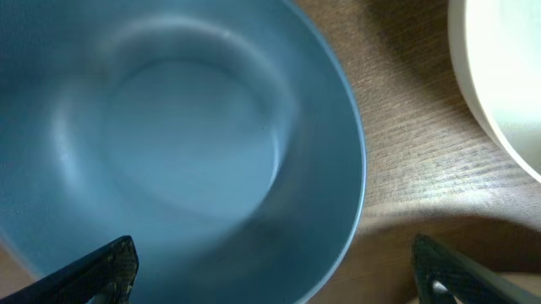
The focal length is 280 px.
1. the depth at pixel <540, 152>?
[A] 73 millimeters
[B] 135 millimeters
B
2. What's the depth to pixel <239, 290>?
[A] 36 millimeters
[B] 100 millimeters
[C] 60 millimeters
[D] 168 millimeters
D
3. What's the z-distance of pixel <323, 198> from the camera?
[A] 67 millimeters
[B] 101 millimeters
[C] 45 millimeters
[D] 151 millimeters
D
